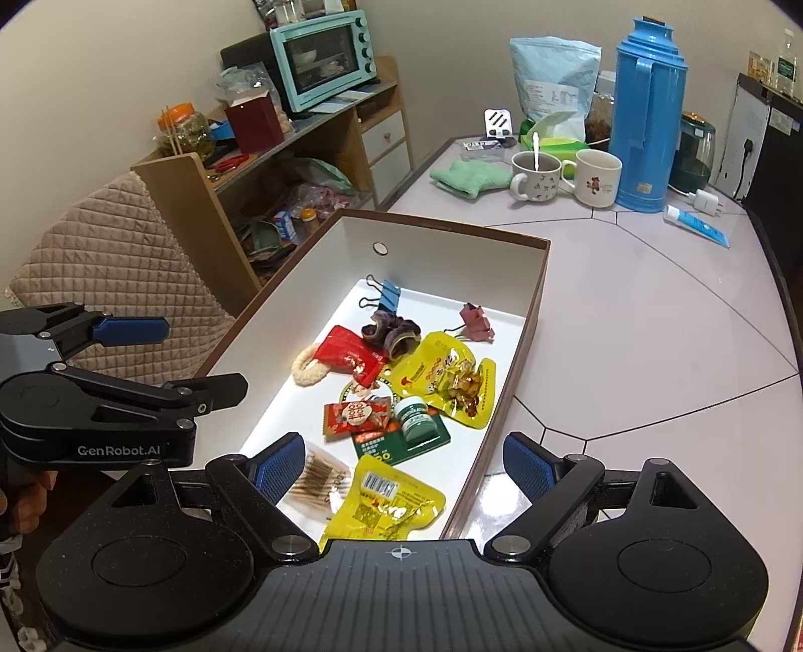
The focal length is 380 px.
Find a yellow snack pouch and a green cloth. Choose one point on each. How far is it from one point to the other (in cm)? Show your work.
Yellow snack pouch: at (439, 372), depth ≈ 38.1 cm
Green cloth: at (466, 179), depth ≈ 59.9 cm
Offset across the image ≈ 32.7 cm
Depth offset = 59.9 − 38.1 = 21.8 cm
Straight-line distance = √(offset across the image² + depth offset²) = √(32.7² + 21.8²) = 39.3 cm
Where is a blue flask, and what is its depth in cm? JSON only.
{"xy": [634, 134], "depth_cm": 44.5}
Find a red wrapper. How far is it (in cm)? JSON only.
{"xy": [344, 351], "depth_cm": 40.8}
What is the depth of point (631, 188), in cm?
51.8
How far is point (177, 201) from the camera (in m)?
0.748
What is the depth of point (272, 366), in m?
0.391
